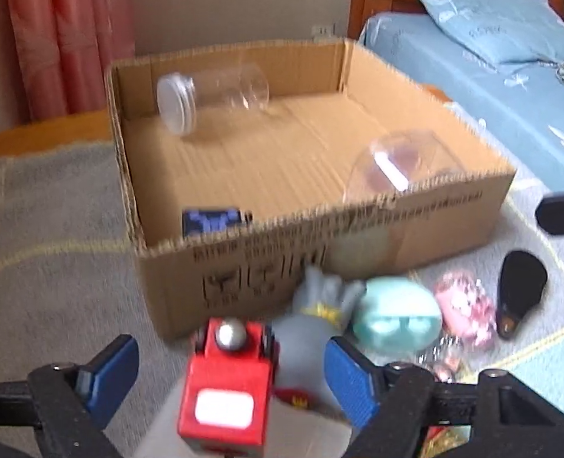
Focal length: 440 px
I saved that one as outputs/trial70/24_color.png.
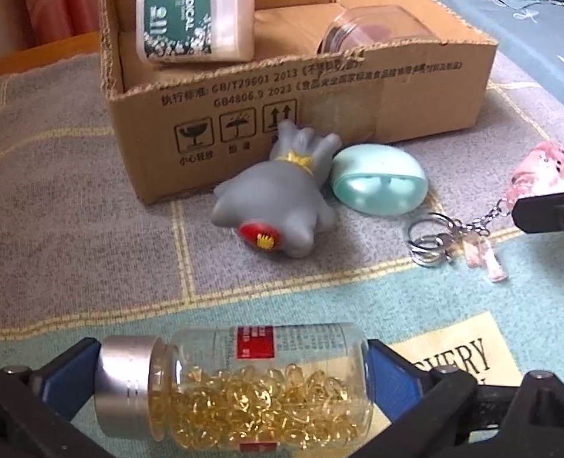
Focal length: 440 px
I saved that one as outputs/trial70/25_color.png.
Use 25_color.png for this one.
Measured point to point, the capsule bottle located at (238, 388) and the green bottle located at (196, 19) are 26 centimeters apart.
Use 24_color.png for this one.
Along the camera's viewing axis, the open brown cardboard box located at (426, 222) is 26 centimeters out.
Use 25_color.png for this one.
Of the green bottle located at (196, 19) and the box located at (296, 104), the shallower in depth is the box.
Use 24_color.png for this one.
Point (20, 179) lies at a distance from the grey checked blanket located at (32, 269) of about 12 centimeters.
